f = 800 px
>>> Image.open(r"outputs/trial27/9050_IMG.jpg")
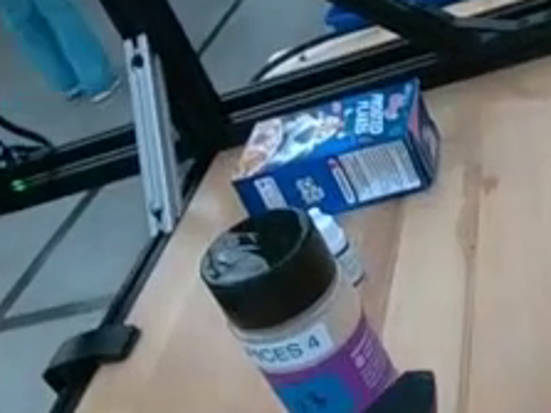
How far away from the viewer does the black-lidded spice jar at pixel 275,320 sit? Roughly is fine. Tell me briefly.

About 11 inches.

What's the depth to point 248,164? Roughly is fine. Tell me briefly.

Depth: 21 inches.

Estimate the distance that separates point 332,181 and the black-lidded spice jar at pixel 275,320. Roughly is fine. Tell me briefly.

Around 9 inches, point to point.

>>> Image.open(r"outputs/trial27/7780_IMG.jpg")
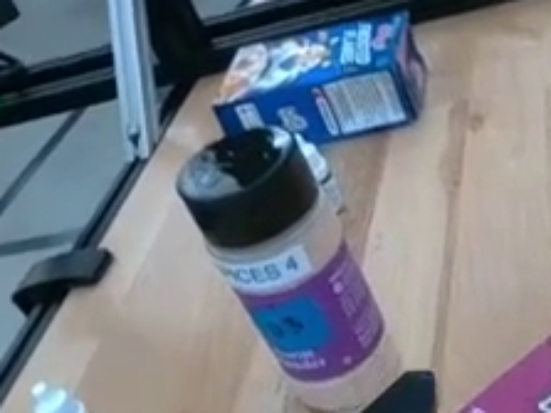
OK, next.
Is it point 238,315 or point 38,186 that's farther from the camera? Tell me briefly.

Farther: point 38,186

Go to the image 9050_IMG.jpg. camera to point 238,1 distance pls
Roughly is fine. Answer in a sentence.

Point 238,1 sits about 152 inches away.

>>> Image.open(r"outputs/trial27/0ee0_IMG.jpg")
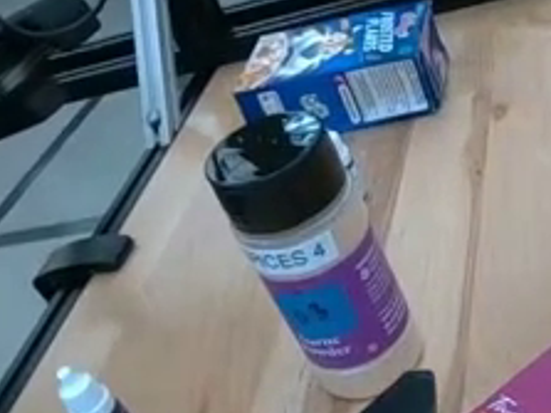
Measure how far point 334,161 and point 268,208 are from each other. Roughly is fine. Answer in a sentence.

That's roughly 1 inch.

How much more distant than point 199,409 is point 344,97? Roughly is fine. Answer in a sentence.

Depth difference is 5 inches.

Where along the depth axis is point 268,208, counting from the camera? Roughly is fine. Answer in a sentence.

It's about 11 inches away.

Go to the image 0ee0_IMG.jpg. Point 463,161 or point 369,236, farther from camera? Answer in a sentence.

Point 463,161 lies farther out.

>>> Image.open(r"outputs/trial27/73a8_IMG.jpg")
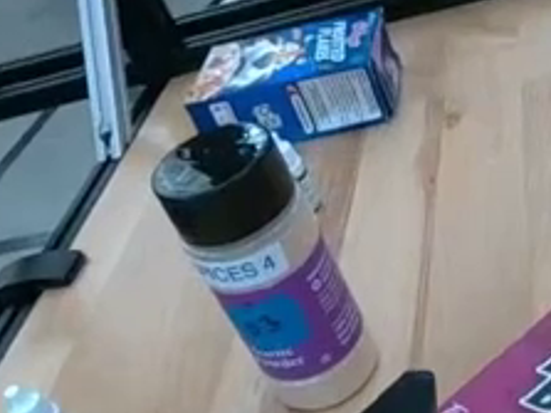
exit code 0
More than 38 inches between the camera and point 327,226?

No.

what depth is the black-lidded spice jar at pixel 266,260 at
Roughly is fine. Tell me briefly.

Approximately 11 inches.

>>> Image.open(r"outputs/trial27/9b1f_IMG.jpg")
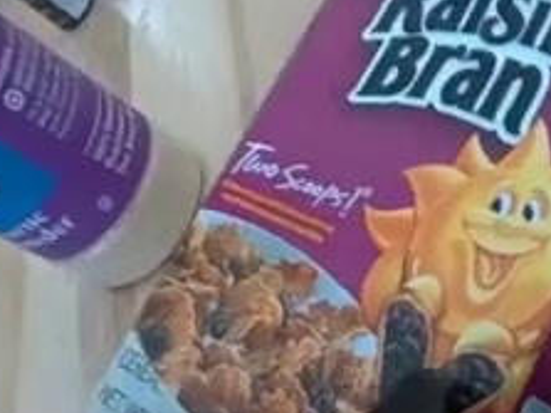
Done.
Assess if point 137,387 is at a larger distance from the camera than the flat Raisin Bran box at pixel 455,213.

Yes.

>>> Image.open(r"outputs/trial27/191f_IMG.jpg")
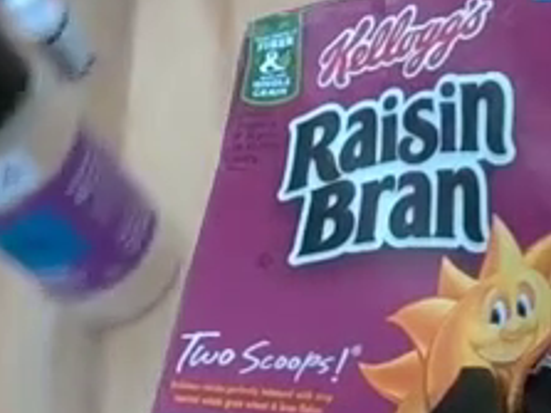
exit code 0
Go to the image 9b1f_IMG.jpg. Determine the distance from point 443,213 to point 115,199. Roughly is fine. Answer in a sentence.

I'd say 5 inches.

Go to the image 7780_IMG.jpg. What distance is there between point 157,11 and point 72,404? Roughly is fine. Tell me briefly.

Just about 15 inches.

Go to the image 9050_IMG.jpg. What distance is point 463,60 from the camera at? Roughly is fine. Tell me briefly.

About 23 inches from the camera.

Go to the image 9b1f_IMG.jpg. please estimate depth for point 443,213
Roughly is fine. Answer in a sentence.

The camera is 5 inches from point 443,213.

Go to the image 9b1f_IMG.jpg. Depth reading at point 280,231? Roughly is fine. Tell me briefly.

Roughly 5 inches from the viewpoint.

